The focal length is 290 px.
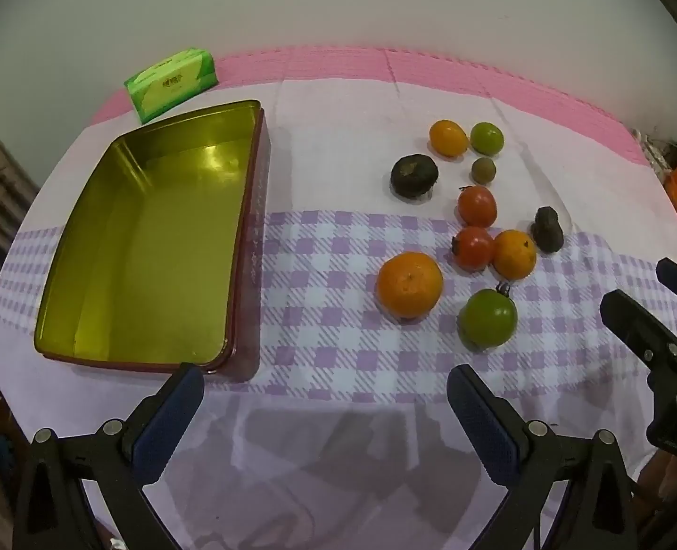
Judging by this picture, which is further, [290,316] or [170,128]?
[170,128]

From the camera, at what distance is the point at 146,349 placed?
0.169m

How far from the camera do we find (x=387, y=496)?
131 millimetres

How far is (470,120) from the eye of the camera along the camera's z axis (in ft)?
0.960

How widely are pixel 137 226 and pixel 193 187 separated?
0.214 feet

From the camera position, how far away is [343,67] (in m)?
0.353

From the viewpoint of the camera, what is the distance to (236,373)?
14.6cm

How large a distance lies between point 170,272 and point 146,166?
15.8cm

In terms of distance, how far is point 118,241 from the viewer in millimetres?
211

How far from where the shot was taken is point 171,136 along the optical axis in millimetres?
241

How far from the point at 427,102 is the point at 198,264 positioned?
0.319 m

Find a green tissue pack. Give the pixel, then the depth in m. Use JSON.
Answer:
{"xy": [171, 83], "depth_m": 0.293}

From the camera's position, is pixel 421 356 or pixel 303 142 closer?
pixel 421 356

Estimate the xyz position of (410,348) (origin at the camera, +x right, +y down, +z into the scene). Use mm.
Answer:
(45, 46, 173)

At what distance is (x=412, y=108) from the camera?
29.8cm

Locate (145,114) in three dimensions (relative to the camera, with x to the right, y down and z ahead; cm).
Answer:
(-27.2, -23.1, 30.0)

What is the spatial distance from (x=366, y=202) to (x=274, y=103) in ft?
0.640

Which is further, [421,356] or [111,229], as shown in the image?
[111,229]

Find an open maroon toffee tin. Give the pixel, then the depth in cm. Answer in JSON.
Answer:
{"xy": [247, 225], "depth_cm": 16.1}
